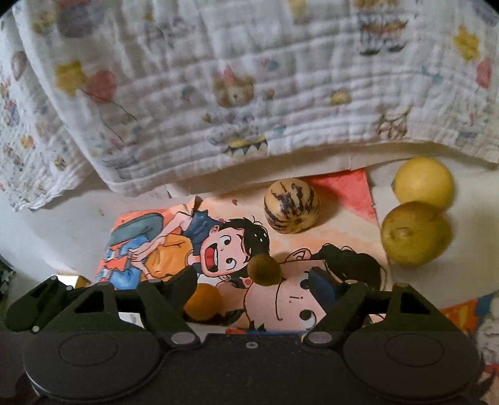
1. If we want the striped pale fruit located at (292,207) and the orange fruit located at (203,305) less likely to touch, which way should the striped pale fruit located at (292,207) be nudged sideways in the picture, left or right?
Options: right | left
right
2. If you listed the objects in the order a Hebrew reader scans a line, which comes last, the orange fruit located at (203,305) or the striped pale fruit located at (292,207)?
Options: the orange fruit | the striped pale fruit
the orange fruit
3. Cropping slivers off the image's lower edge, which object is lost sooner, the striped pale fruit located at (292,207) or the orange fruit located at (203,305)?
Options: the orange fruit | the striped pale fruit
the orange fruit
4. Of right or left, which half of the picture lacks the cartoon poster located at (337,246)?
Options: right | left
left
